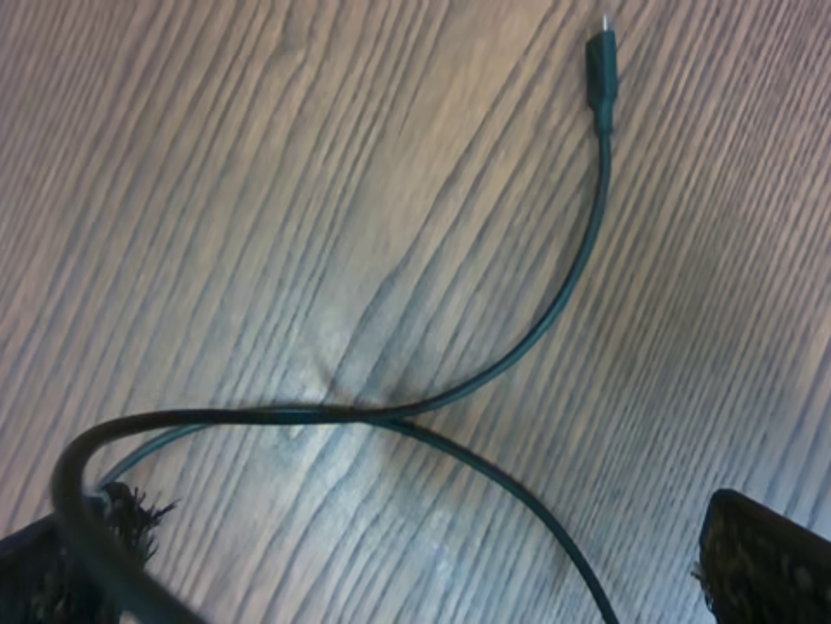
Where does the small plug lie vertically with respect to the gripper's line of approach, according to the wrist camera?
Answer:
up 0.075 meters
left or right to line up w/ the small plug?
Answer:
right
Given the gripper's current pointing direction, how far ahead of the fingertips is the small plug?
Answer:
around 0.155 meters
